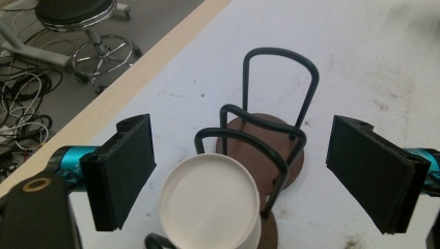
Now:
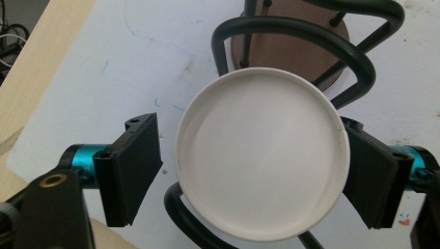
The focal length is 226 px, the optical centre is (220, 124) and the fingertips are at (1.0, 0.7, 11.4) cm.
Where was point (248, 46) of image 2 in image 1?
[225, 147]
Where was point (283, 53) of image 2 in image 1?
[253, 157]
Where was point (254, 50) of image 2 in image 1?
[232, 151]
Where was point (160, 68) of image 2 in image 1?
[159, 158]
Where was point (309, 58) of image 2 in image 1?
[269, 163]
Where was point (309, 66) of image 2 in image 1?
[270, 170]
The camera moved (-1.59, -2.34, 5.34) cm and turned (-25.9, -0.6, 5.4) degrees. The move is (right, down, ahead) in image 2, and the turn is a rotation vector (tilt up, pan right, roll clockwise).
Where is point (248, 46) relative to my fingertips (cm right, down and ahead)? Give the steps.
Same point in image 1: (225, 147)
Lens distortion: small
Corrected for the turn = (225, 147) rotated by (25.9, 0.6, -5.4) degrees = (225, 41)
Shift in x = 225 - 248 = -23 px
Pixels from centre = 225 - 220 = 5 px
Depth = (focal length · move right - pixels from centre · move ahead) / shift = (226 · (-1.59) - 5 · 5.34) / (-23) = (-359.34 - 26.7) / (-23) = -386.04 / (-23) = 16.8 cm
Right of the camera = (x - centre x) · depth / focal length = (248 - 220) · 16.8 / 226 = 2.1 cm
Down from the camera = (y - centre y) · depth / focal length = (46 - 124) · 16.8 / 226 = -5.8 cm
Offset = (right, down, depth) - fingertips = (2.1, -5.8, 16.8) - (1.0, 0.7, 11.4) = (1.1, -6.5, 5.4) cm
If I closed now, would that point be between the fingertips? no
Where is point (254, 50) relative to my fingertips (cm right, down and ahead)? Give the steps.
Same point in image 1: (232, 151)
Lens distortion: small
Corrected for the turn = (232, 151) rotated by (25.9, 0.6, -5.4) degrees = (233, 44)
Shift in x = 233 - 254 = -21 px
Pixels from centre = 233 - 220 = 13 px
Depth = (focal length · move right - pixels from centre · move ahead) / shift = (226 · (-1.59) - 13 · 5.34) / (-21) = (-359.34 - 69.42) / (-21) = -428.76 / (-21) = 20.4 cm
Right of the camera = (x - centre x) · depth / focal length = (254 - 220) · 20.4 / 226 = 3.1 cm
Down from the camera = (y - centre y) · depth / focal length = (50 - 124) · 20.4 / 226 = -6.7 cm
Offset = (right, down, depth) - fingertips = (3.1, -6.7, 20.4) - (1.0, 0.7, 11.4) = (2.1, -7.4, 9.0) cm
If I closed now, would that point be between the fingertips? no
